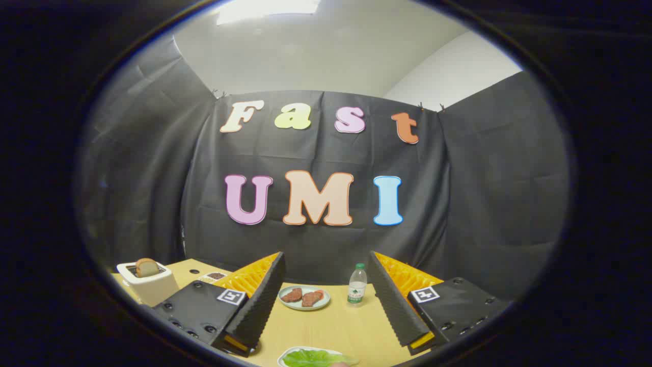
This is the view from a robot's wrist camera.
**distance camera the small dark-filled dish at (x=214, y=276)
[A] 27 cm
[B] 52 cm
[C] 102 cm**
B

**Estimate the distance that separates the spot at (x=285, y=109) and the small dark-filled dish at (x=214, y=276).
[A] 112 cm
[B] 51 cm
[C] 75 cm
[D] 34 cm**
A

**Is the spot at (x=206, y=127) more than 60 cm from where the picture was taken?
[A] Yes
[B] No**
A

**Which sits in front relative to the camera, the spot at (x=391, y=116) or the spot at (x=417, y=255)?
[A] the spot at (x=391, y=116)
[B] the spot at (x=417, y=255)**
B

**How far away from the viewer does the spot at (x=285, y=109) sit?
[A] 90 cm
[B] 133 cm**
A

